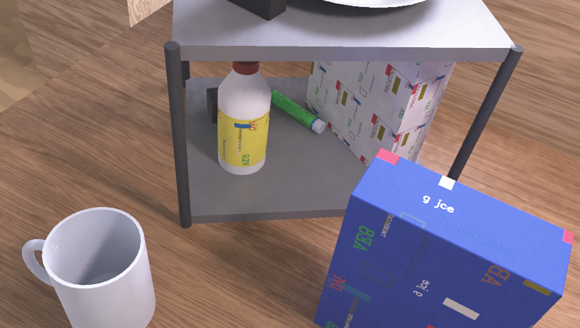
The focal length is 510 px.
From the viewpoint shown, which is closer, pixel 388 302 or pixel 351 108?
pixel 388 302

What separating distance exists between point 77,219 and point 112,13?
4.621 feet

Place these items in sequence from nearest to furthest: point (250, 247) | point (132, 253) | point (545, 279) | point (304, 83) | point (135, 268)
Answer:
1. point (545, 279)
2. point (135, 268)
3. point (132, 253)
4. point (250, 247)
5. point (304, 83)

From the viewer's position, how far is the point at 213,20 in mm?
464

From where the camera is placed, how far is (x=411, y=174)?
41.1 cm

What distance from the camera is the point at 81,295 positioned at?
43.2 centimetres

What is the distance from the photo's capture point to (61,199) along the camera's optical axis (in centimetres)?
62.2

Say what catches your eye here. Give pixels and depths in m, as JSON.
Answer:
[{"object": "marker", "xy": [297, 112], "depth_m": 0.727}, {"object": "bottle", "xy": [243, 119], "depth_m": 0.587}, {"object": "box", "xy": [438, 256], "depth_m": 0.384}, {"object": "mug", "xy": [96, 260], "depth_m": 0.533}]

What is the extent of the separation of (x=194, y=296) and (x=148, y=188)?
0.538 ft

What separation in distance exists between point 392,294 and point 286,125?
1.135ft

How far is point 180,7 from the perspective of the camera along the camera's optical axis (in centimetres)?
47.2

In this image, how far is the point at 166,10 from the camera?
0.932 metres

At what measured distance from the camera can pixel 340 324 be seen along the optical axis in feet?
1.703

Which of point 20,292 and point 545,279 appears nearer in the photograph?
point 545,279

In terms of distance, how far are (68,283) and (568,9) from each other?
0.745 m

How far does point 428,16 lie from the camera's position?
0.508 meters

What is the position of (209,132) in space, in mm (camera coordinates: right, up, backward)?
(-111, 44, -705)

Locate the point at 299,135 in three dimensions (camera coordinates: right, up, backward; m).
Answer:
(0.014, 0.040, -0.718)
